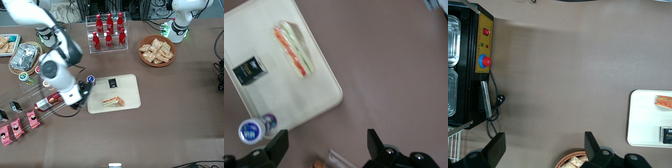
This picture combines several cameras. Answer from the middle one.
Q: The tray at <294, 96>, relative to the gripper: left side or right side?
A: left
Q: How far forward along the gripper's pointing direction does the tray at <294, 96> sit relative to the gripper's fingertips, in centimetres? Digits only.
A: 23.3
